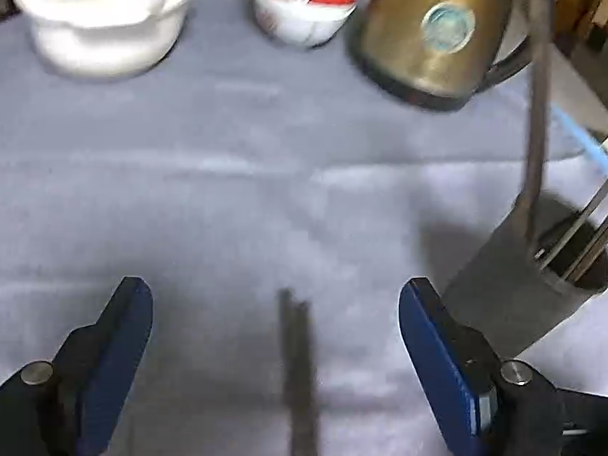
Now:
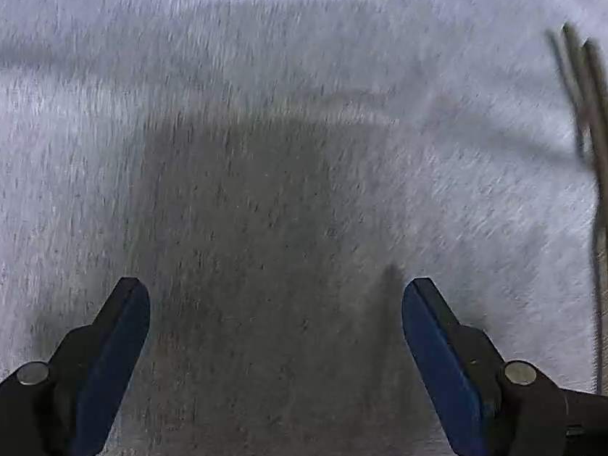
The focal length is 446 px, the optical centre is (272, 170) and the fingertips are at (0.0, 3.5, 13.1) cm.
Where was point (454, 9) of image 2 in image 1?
[195, 289]
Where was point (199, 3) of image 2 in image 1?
[17, 292]
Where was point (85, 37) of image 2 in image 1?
out of view
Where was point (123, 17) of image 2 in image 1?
out of view
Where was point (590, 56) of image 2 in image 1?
[304, 314]
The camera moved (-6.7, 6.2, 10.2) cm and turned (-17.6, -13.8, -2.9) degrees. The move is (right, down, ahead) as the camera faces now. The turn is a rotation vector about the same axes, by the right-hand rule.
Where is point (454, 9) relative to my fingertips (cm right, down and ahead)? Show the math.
In image 1: (195, 289)
Lens distortion: too large to triangulate
Depth by eye ≈ 18.8 cm
Right of the camera ≈ 8.6 cm
Down from the camera ≈ -7.6 cm
Offset = (right, down, depth) − fingertips = (8.6, -7.6, 18.8) − (0.0, 3.5, 13.1) = (8.6, -11.1, 5.7) cm
Between the fingers? no
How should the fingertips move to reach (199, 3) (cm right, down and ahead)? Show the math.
In image 1: (17, 292)
Lens distortion: too large to triangulate
Depth by eye ≈ 18.4 cm
Right of the camera ≈ -3.2 cm
Down from the camera ≈ -7.3 cm
Offset = (right, down, depth) − fingertips = (-3.2, -7.3, 18.4) − (0.0, 3.5, 13.1) = (-3.2, -10.8, 5.3) cm
Between the fingers? no
